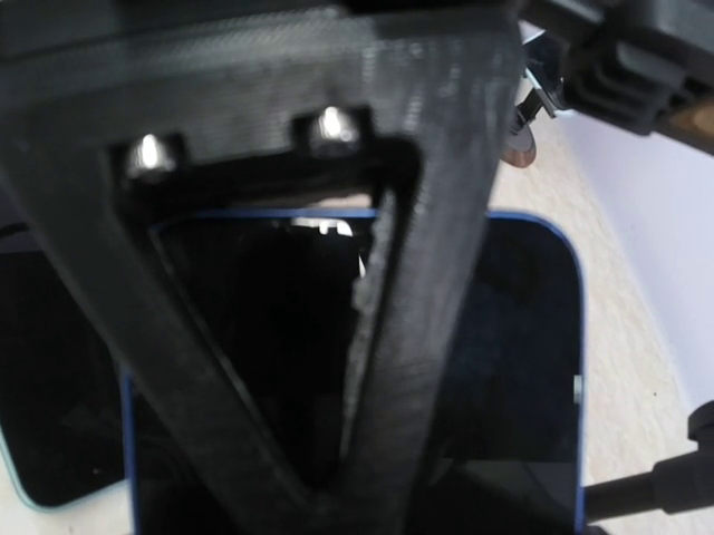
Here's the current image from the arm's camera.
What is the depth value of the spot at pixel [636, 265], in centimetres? It's 57.8cm away.
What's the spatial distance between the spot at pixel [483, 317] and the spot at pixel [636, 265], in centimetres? Just about 56.9cm.
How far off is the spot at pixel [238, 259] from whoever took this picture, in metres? It's roughly 0.086m from the lens.
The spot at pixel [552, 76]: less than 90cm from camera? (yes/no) Yes.
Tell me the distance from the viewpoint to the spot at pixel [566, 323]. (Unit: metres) The spot at pixel [566, 323] sits about 0.088m away.
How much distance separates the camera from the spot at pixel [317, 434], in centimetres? Estimated at 8.4cm.
